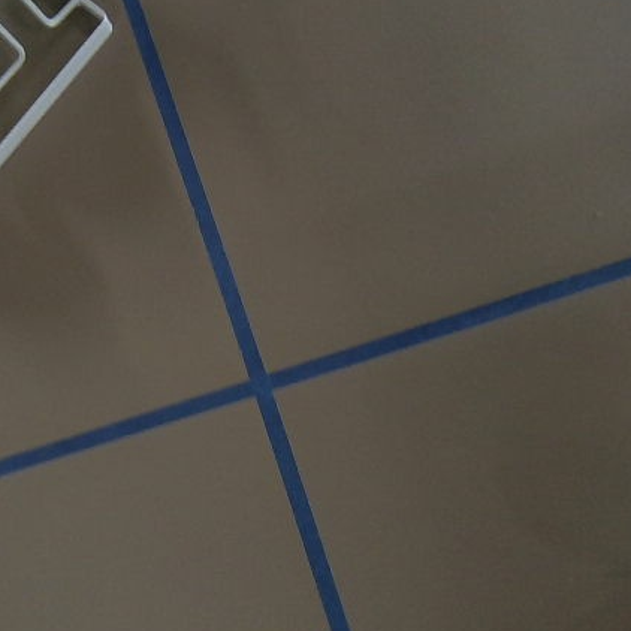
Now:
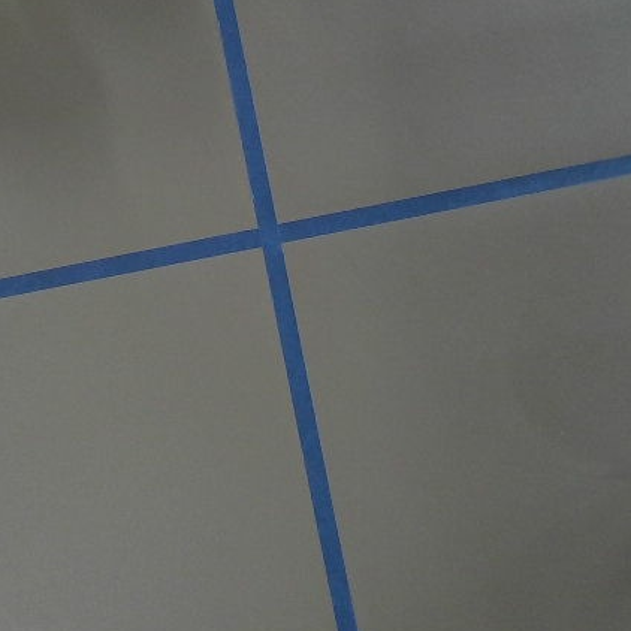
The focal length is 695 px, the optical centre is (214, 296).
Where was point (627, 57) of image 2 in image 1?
[561, 186]
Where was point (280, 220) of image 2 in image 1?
[268, 370]
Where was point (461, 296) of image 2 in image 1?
[442, 421]
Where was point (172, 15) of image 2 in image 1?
[152, 205]
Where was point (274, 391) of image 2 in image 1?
[283, 527]
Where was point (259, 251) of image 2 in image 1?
[253, 400]
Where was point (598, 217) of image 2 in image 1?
[559, 333]
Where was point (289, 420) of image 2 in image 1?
[300, 554]
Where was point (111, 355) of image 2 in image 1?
[133, 509]
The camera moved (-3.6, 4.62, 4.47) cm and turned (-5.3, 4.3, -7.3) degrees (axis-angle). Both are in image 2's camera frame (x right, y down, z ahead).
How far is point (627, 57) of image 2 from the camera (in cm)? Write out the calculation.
Match in image 1: (561, 186)
Lens distortion: small
With the camera's turn undone = (561, 186) rotated by (5.3, -4.3, 7.3) degrees = (518, 165)
Shift in x = 518 - 627 = -109 px
Pixels from centre = 518 - 214 = 304 px
Depth = (focal length * move right - pixels from centre * move ahead) / shift = (695 * (-3.6) - 304 * 4.47) / (-109) = (-2502 - 1358.88) / (-109) = -3860.88 / (-109) = 35.4 cm
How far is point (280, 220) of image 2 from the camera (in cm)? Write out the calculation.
Match in image 1: (268, 370)
Lens distortion: small
With the camera's turn undone = (268, 370) rotated by (5.3, -4.3, 7.3) degrees = (210, 308)
Shift in y = 308 - 220 = 88 px
Pixels from centre = 308 - 296 = 12 px
Depth = (focal length * move down - pixels from centre * move ahead) / shift = (695 * 4.62 - 12 * 4.47) / 88 = (3210.9 - 53.64) / 88 = 3157.26 / 88 = 35.9 cm
